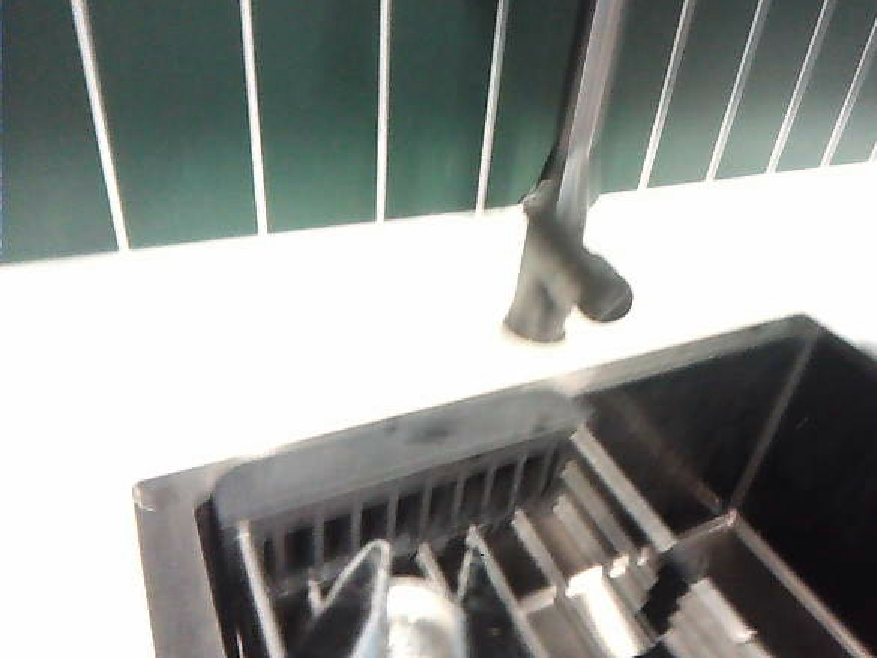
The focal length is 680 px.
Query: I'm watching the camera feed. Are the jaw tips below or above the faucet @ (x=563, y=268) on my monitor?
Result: below
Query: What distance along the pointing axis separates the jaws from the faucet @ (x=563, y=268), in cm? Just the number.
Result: 29.5
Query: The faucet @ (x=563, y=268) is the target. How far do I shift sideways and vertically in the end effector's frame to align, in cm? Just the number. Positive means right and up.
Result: (4.8, -9.9)
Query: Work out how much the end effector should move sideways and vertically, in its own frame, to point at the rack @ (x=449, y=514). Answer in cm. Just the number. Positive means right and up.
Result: (-1.8, -22.2)
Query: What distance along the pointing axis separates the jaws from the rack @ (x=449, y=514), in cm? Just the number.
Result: 22.1
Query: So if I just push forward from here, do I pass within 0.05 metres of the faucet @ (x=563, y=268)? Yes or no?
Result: no
